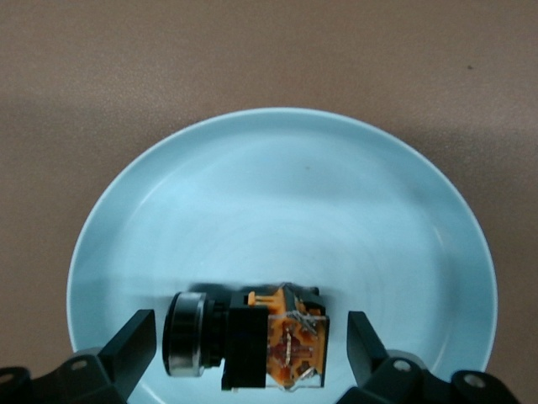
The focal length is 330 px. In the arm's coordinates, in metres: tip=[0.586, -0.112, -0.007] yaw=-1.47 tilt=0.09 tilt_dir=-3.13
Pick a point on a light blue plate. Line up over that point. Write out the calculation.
Light blue plate: at (286, 194)
Going straight down, the gripper lands at: (251, 328)
Error right in the picture ≈ 0.018 m
Error up in the picture ≈ 0.070 m
Picture right, in the arm's axes = (cos(yaw), sin(yaw)) = (cos(-1.47), sin(-1.47)) = (0.101, -0.995)
Picture up, in the arm's axes = (-sin(yaw), cos(yaw)) = (0.995, 0.101)
Move = error right * picture right + error up * picture up = 0.018 * (0.101, -0.995) + 0.070 * (0.995, 0.101) = (0.071, -0.011) m
New position = tip + move = (0.586, -0.112) + (0.071, -0.011) = (0.657, -0.123) m
Distance to move = sqrt(0.071^2 + (-0.011)^2) = 0.072 m
Lined up to begin with (within 0.02 m)? 0.072 >= 0.02, so no
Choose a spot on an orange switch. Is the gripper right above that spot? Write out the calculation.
Orange switch: at (253, 343)
Going straight down, the gripper lands at: (251, 328)
Error right in the picture ≈ 0.003 m
Error up in the picture ≈ 0.012 m (as if seen from straight overhead; perspective puts the point's pixel below the landing spot)
Picture right, in the arm's axes = (cos(yaw), sin(yaw)) = (cos(-1.47), sin(-1.47)) = (0.101, -0.995)
Picture up, in the arm's axes = (-sin(yaw), cos(yaw)) = (0.995, 0.101)
Move = error right * picture right + error up * picture up = 0.003 * (0.101, -0.995) + 0.012 * (0.995, 0.101) = (0.012, -0.002) m
New position = tip + move = (0.586, -0.112) + (0.012, -0.002) = (0.598, -0.114) m
Distance to move = sqrt(0.012^2 + (-0.002)^2) = 0.012 m
Lined up (within 0.02 m)? 0.012 < 0.02, so yes
